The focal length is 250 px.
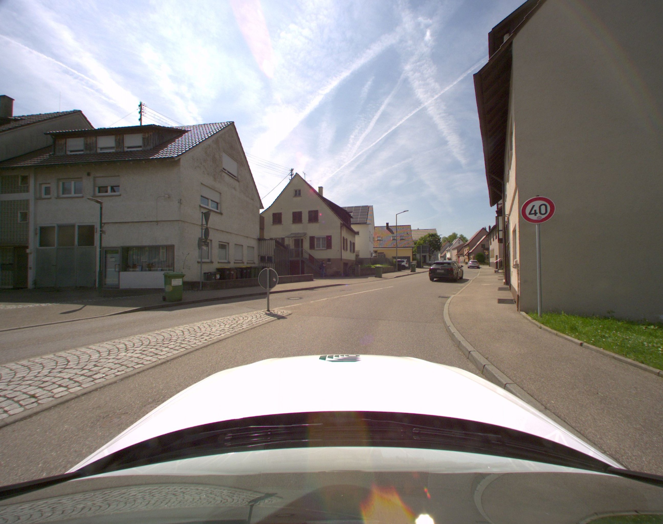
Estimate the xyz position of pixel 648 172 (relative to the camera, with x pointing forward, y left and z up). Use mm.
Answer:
(5157, -6494, 1809)

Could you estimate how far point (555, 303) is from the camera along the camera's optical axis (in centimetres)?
595

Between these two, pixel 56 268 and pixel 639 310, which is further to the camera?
pixel 56 268

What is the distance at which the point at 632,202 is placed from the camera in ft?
17.4

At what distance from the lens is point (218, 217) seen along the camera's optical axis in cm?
1522

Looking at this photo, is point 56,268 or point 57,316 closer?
point 57,316

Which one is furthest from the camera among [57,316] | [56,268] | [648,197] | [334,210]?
[334,210]

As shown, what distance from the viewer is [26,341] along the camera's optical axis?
15.3 feet

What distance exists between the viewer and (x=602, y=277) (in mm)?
5536

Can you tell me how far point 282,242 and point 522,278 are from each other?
879 inches

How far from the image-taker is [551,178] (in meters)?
5.85

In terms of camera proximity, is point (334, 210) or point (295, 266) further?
point (334, 210)

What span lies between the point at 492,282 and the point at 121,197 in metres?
21.3

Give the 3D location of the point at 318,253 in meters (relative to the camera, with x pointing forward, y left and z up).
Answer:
(25.02, 1.78, 0.67)

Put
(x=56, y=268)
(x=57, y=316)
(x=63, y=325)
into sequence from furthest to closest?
(x=56, y=268) → (x=57, y=316) → (x=63, y=325)

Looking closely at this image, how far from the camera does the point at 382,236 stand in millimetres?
49658

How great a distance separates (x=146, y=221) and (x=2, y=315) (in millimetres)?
6520

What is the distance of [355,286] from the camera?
47.0 feet

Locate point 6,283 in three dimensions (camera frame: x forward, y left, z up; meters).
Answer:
(13.30, 17.69, -1.21)

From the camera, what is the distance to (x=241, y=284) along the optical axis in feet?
43.6

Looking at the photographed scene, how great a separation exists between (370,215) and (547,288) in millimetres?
32138

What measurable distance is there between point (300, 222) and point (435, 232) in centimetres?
5243

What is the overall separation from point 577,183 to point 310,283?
1254cm
